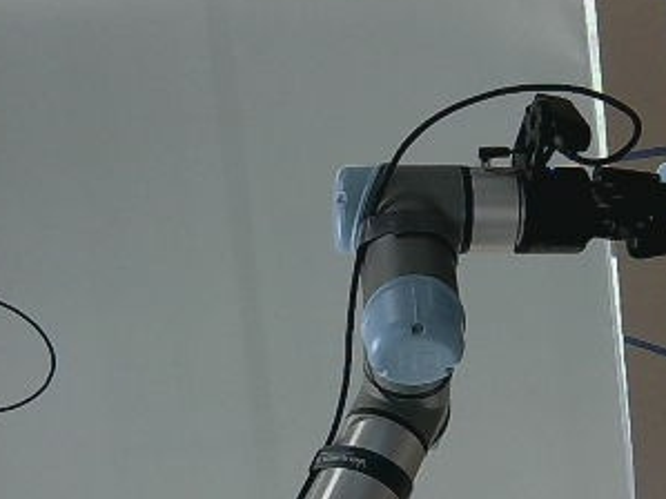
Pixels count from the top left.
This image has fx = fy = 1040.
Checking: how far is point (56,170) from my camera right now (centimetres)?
157.5 cm
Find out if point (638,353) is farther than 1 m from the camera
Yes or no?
Yes
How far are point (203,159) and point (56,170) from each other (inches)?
8.7 in
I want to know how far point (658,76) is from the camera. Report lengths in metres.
1.168 m
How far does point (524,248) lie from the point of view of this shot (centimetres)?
82.8 cm
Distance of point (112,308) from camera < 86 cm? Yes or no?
No
